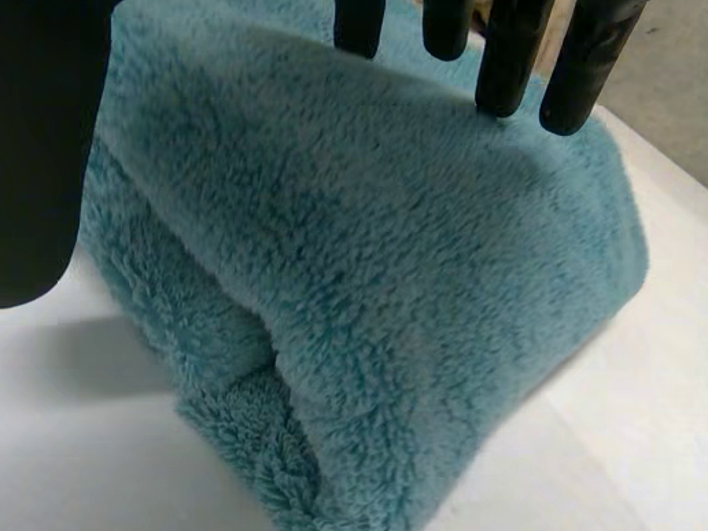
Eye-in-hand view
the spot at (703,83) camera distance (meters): 0.626
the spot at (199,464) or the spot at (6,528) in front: spot at (6,528)
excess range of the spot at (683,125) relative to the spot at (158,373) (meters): 0.505
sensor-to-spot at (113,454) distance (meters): 0.121
